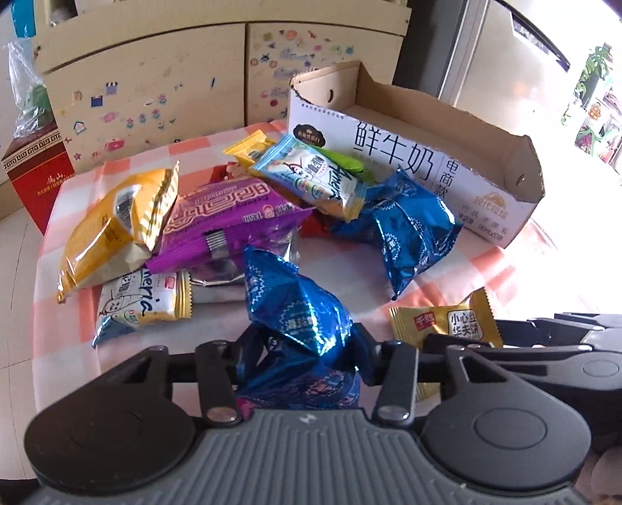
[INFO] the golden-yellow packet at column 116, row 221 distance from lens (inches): 5.7
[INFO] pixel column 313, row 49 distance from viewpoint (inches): 12.9
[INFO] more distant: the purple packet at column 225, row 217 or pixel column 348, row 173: pixel column 348, row 173
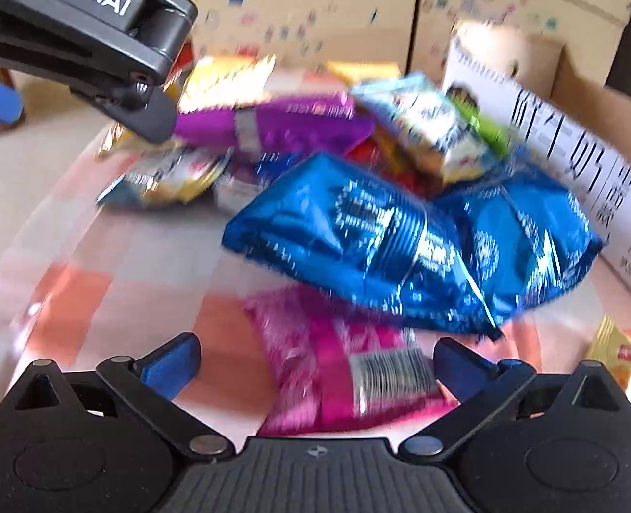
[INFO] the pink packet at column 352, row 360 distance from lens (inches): 4.8
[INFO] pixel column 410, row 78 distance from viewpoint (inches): 8.6
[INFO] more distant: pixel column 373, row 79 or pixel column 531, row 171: pixel column 373, row 79
